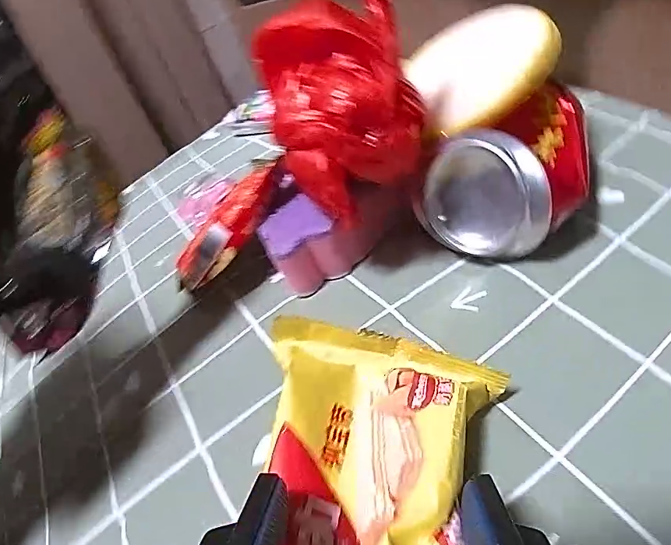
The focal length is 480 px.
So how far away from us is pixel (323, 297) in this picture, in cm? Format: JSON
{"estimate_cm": 22.6}
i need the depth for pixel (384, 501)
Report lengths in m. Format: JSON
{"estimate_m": 0.111}
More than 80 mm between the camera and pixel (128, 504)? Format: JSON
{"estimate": true}
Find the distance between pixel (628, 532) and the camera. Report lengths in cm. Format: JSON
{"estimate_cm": 10.3}
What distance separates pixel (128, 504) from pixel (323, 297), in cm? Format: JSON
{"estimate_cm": 12.9}
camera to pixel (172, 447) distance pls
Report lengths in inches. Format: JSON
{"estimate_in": 7.4}
